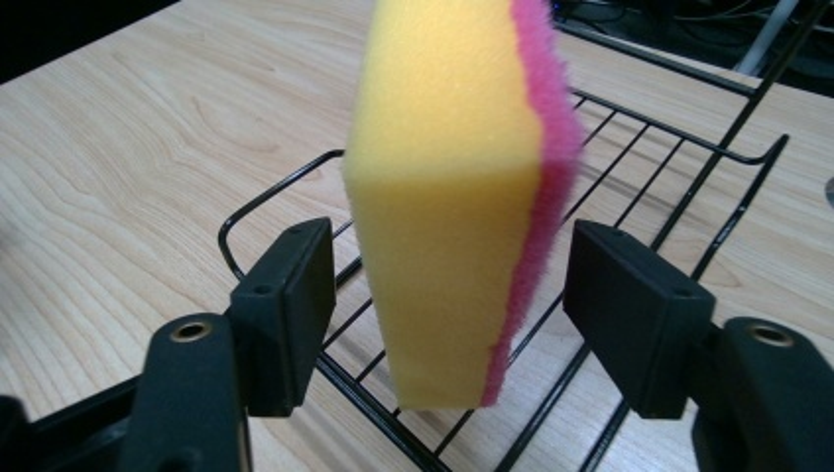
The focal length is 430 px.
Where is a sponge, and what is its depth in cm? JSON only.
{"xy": [461, 154], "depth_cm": 5.2}
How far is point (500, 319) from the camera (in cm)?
8.1
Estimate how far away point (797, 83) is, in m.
1.35
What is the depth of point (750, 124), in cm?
25.9
